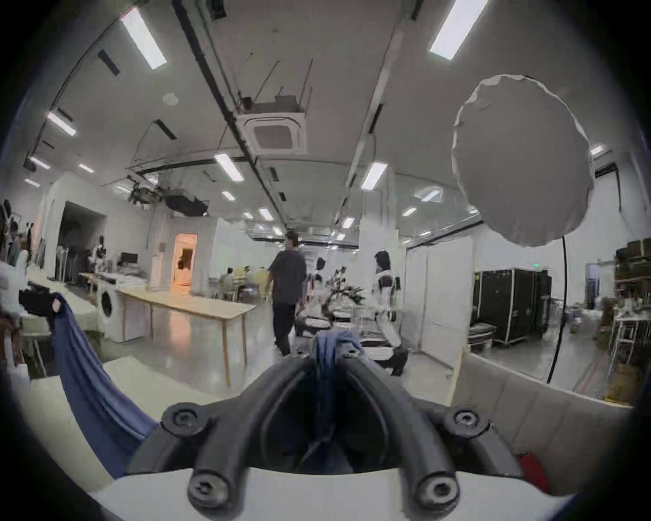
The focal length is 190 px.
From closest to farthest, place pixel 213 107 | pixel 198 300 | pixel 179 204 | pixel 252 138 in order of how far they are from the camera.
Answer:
pixel 198 300 → pixel 252 138 → pixel 213 107 → pixel 179 204

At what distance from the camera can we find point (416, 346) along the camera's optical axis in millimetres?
2875

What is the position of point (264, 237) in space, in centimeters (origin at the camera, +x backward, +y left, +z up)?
(-801.1, 261.9, 98.3)

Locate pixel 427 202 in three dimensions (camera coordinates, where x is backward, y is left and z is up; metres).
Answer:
(-7.297, -4.394, 2.495)

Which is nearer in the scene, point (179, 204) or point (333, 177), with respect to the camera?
point (179, 204)

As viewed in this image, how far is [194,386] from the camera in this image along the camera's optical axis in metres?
1.305

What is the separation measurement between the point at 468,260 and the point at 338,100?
13.970 ft

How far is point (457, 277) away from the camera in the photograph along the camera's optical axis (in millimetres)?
2185

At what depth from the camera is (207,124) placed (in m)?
3.826

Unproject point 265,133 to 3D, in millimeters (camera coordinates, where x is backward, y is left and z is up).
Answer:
(-2525, 948, 2007)

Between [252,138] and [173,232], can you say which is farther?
[173,232]

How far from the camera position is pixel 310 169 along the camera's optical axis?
651.5cm

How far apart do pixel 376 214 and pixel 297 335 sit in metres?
4.347

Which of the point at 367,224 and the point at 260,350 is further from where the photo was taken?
the point at 367,224

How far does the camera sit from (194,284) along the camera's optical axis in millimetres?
6030

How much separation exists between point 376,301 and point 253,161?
13.215ft

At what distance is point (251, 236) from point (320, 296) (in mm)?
5714

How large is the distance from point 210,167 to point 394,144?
6921 millimetres

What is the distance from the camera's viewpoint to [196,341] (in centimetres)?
248.2

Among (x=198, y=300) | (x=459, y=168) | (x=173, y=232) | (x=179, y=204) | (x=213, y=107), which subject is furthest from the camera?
(x=173, y=232)

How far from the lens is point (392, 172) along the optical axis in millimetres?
5986

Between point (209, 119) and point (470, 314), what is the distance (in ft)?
22.666

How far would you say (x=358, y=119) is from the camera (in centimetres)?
400.8
